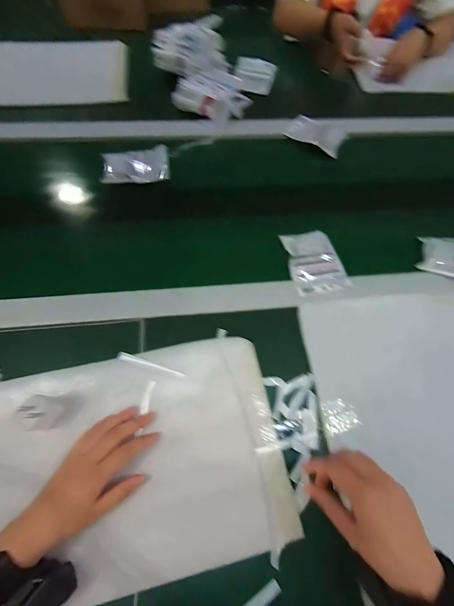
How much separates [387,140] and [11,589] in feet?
3.327

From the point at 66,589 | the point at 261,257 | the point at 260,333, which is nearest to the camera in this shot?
the point at 66,589

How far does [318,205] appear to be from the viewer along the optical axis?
815 mm

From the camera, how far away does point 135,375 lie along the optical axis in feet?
1.343

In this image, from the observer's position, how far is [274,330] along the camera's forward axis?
0.494m

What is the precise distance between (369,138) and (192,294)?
62.1cm

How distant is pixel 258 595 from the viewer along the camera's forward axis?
329 millimetres

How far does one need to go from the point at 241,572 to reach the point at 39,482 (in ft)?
0.888

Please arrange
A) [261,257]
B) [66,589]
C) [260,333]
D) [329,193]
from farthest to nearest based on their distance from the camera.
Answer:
[329,193], [261,257], [260,333], [66,589]

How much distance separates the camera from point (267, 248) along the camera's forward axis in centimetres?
61.4

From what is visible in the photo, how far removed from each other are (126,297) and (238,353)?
0.224 metres

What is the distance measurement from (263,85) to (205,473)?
0.886m

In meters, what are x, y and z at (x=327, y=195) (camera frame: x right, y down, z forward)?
(0.285, -0.303, 0.801)

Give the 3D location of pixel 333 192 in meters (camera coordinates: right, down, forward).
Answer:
(0.298, -0.310, 0.794)

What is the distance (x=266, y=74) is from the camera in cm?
75.9

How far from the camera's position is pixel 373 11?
87.3cm

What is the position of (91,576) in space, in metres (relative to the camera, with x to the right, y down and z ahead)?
(-0.150, 0.304, 0.315)

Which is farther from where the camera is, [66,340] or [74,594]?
[66,340]

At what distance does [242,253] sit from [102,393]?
1.255 ft

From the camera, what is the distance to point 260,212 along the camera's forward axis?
59.7cm

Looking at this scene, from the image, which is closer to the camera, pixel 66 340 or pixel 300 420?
pixel 300 420

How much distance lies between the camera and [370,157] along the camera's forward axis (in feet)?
2.408

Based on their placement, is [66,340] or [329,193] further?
[329,193]
